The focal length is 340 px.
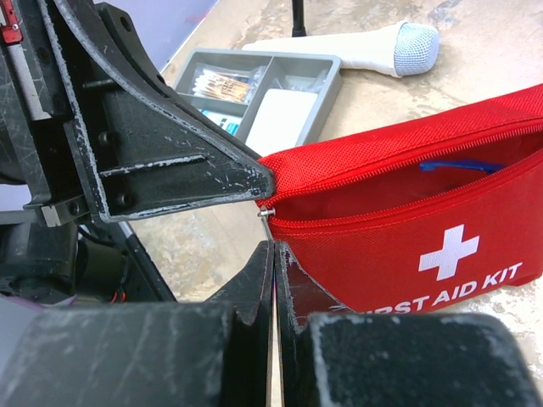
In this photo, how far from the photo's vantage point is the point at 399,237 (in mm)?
188

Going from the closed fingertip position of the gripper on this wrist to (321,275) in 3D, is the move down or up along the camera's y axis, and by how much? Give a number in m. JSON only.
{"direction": "down", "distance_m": 0.020}

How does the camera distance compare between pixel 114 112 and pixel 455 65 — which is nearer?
pixel 114 112

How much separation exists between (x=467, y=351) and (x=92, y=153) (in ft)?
0.519

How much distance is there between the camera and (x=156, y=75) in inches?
6.78

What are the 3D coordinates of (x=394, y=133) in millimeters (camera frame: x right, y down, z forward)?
(57, -37, 162)

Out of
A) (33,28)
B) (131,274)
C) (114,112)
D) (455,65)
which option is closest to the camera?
(33,28)

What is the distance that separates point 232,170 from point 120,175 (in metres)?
0.055

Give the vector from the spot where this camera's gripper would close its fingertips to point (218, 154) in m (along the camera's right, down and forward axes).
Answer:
(-0.027, -0.043, 0.007)

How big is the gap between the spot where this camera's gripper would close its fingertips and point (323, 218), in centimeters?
5.0

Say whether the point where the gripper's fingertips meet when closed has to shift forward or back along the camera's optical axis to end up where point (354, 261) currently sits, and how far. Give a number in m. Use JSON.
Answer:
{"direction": "forward", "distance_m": 0.040}

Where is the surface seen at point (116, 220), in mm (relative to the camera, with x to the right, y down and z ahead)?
(-77, 5, 158)

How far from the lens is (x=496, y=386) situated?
2.9cm

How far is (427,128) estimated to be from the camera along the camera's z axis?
161mm

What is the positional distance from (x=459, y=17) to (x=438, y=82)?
0.247ft

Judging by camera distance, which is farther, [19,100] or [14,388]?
[19,100]

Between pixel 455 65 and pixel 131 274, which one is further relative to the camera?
pixel 131 274

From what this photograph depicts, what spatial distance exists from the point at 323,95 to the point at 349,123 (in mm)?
41

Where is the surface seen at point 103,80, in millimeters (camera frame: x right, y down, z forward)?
(-76, -56, 144)

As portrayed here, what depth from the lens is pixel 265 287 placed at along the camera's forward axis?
0.092m

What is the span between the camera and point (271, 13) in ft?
1.513

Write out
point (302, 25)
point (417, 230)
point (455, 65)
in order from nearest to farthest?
point (417, 230), point (455, 65), point (302, 25)

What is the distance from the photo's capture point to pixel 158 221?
1.426 ft

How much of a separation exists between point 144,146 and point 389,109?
25.6cm

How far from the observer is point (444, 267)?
208 millimetres

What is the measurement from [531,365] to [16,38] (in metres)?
0.336

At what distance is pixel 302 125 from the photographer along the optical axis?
0.344 metres
